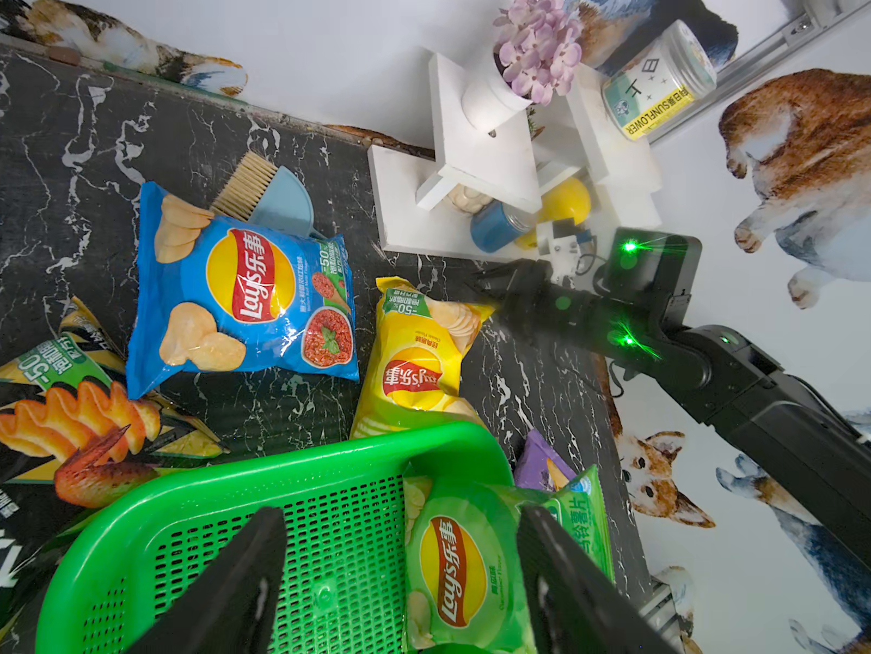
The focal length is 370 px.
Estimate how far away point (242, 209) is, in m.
0.41
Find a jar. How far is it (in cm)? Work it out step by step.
Position in the image: (669, 76)
Edges: (637, 55), (679, 113)
Size in the image = √((679 - 637)² + (113 - 55)²) = 72 px
Real size ≈ 7.8 cm
Distance from the camera = focal length × real size / size in the image = 370 × 7.8 / 72 = 40.1 cm
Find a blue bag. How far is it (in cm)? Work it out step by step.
Position in the image: (270, 282)
Edges: (140, 290), (352, 277)
Size in the image = √((352 - 140)² + (290 - 277)²) = 212 px
Real size ≈ 19.3 cm
Distance from the camera = focal length × real size / size in the image = 370 × 19.3 / 212 = 33.7 cm
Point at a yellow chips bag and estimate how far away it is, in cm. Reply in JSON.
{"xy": [425, 330], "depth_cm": 41.1}
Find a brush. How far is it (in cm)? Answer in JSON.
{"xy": [262, 196], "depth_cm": 42.8}
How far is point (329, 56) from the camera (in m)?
0.44
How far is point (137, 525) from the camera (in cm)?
25.3
